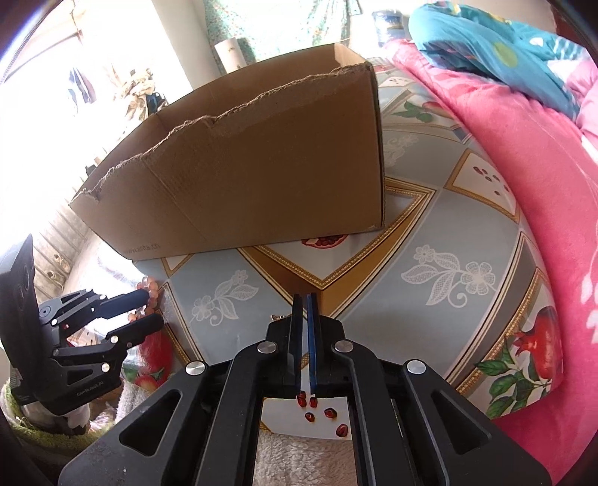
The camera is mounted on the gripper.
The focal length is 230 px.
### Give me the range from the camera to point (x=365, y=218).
About 6.6 inches

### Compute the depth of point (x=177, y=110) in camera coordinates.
About 11.3 inches

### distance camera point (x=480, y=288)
About 4.5 inches

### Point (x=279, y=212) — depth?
About 6.5 inches

